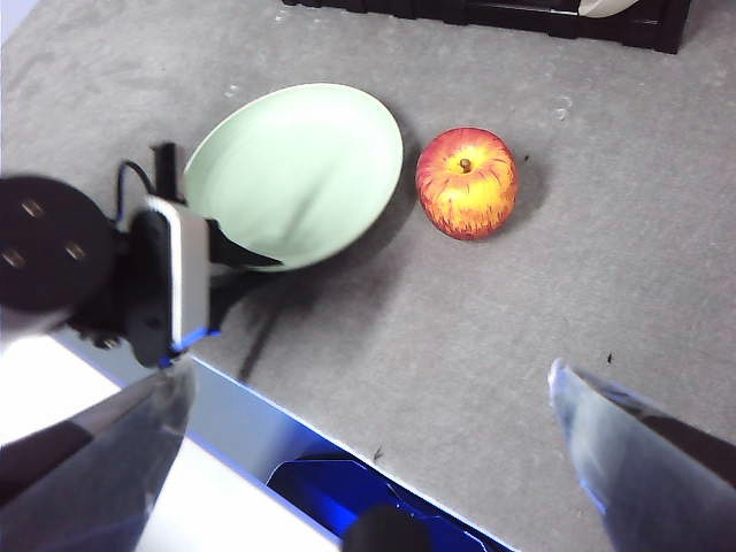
Q: Check whether the width of the apple is under 3 centimeters.
A: No.
Q: Can you tell how far the plate is from the camera?
A: It's about 47.1 centimeters away.
Q: How far apart, point to point, are the apple located at (466, 181) and the plate located at (303, 167)?
A: About 18.5 centimeters, straight-line.
